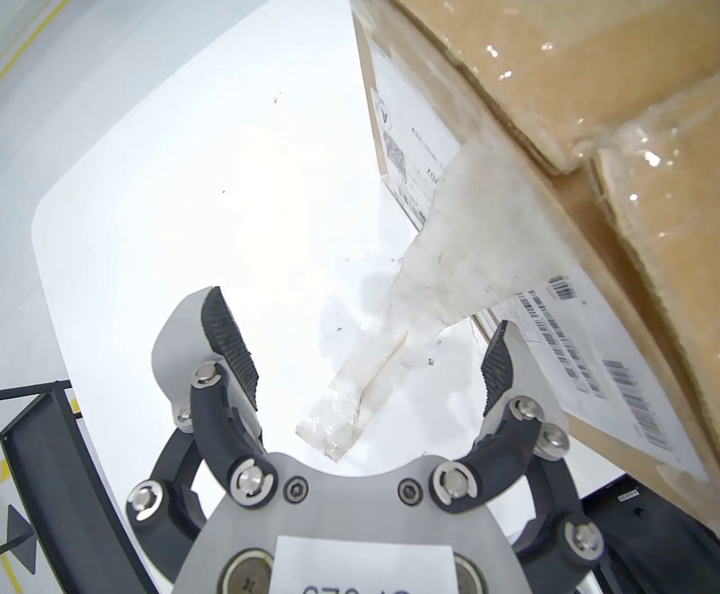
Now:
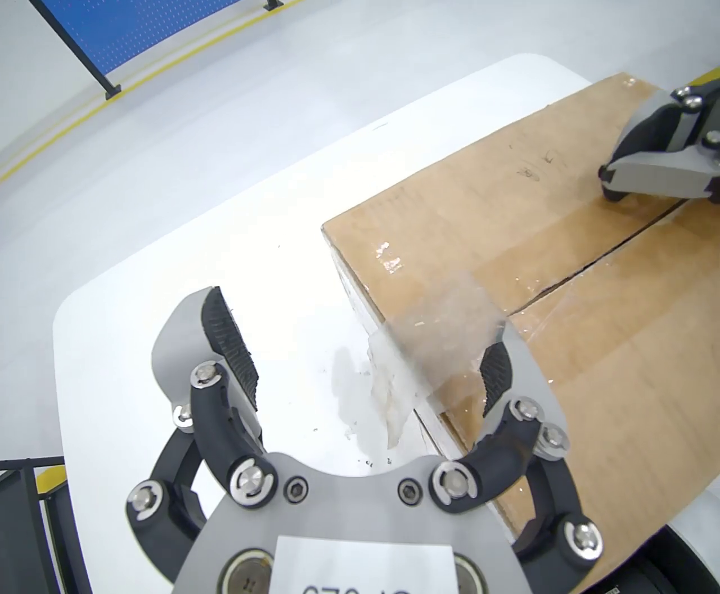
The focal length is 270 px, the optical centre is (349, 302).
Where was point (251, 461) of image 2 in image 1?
on the gripper
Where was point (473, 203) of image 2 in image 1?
out of view
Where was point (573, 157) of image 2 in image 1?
out of view
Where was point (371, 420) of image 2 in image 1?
[408, 315]
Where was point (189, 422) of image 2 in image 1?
on the gripper
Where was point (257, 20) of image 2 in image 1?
out of view
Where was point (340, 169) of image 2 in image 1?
out of view
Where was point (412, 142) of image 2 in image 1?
out of view
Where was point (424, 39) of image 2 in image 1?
out of view
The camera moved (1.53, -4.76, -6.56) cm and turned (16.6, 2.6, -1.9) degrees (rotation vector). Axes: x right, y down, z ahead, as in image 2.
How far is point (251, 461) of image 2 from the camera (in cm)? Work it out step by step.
Match in image 1: it moves with the camera, so can't triangulate
Depth by eye ~ 6.3 cm
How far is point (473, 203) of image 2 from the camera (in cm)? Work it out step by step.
Match in image 1: out of view, so can't triangulate
Depth by eye ~ 18.2 cm
